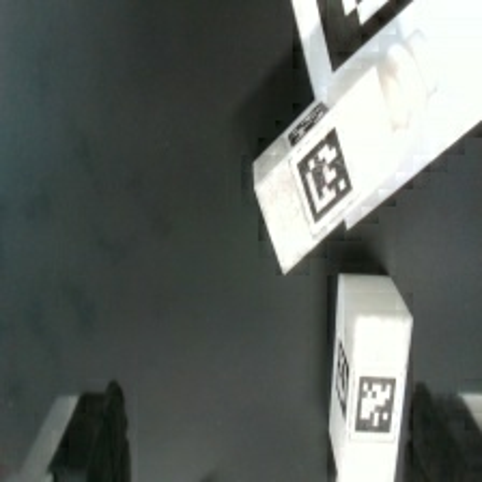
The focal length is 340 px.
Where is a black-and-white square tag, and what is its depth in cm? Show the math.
Pixel: (323, 177)
Edge pixels: (299, 184), (346, 170)
Span in pixels = sqrt((346 - 299)^2 + (184 - 170)^2) = 49 px
True span ≈ 2.3 cm
Distance from the camera = focal length * true span / span in pixels = 340 * 2.3 / 49 = 16.0 cm
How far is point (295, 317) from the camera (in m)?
0.210
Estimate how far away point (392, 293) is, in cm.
19.1
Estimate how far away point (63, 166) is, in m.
0.194
